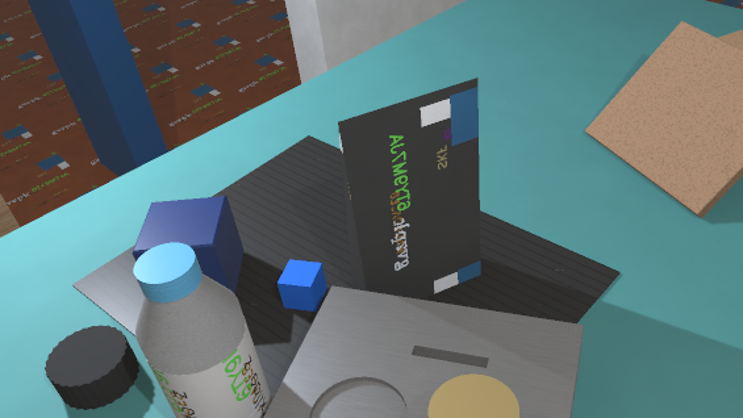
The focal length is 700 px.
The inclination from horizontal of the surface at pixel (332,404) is 0 degrees.
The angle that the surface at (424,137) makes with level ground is 90 degrees.
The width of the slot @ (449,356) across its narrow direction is 0.8 centimetres.
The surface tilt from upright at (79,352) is 90 degrees.
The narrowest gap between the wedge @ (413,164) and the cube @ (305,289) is 2.1 centimetres.
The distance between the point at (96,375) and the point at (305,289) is 14.2 centimetres.
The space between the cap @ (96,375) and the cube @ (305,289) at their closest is 10.4 centimetres.
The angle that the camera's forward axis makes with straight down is 52 degrees.
